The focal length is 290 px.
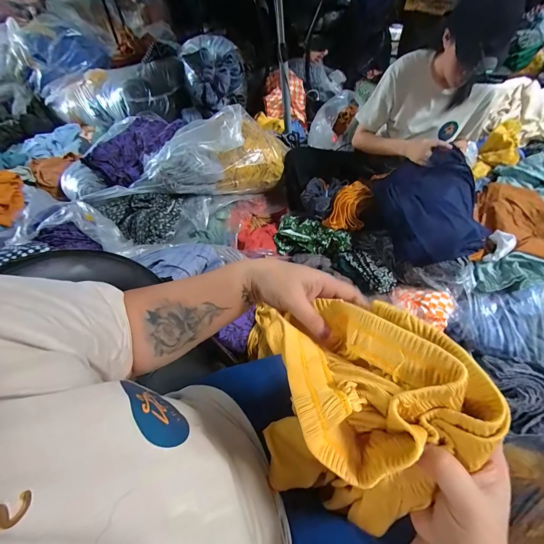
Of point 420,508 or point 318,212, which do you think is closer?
point 420,508

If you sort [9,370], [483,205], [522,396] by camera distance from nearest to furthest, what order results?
[9,370], [522,396], [483,205]

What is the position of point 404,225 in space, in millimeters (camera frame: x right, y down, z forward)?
(459, -160, 990)

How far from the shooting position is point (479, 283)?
37.34 inches

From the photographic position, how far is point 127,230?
1.03m

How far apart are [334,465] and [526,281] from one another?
104.1 cm

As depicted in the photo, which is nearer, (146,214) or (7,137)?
(146,214)

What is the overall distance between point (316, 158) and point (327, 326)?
110.6 centimetres

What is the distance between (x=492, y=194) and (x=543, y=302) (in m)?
0.44

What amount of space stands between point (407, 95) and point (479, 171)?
2.003 ft

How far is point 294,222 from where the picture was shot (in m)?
1.19

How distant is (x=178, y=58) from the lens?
160.1cm

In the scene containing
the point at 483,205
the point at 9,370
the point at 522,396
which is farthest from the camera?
the point at 483,205

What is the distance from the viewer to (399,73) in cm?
101.4

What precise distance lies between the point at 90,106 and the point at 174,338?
1.98m

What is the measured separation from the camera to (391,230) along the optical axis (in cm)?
104.7

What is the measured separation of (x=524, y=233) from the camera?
3.261 feet

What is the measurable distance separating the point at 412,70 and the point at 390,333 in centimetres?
113.9

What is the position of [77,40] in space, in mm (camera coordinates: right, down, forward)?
(-1396, -1661, 2045)

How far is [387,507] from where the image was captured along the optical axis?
0.24 metres

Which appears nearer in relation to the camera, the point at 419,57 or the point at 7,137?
the point at 419,57

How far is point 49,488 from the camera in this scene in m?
0.14

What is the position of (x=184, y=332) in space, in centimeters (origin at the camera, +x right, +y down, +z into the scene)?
(-10.1, 6.9, 32.9)
